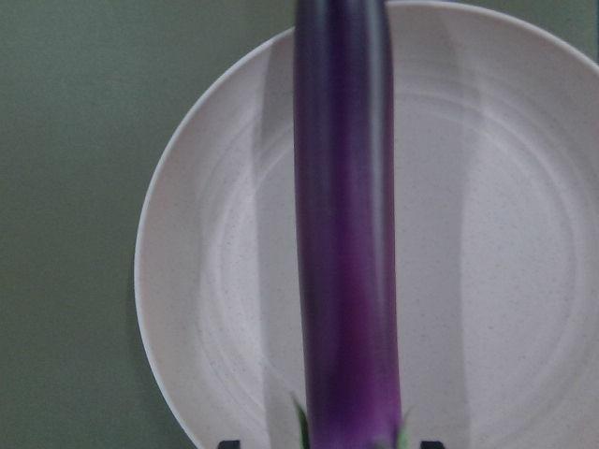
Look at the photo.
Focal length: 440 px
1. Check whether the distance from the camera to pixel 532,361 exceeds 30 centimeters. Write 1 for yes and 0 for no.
0
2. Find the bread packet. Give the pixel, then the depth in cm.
Not in the image
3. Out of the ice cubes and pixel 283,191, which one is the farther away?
Not in the image
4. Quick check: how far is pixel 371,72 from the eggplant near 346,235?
6.6 centimeters
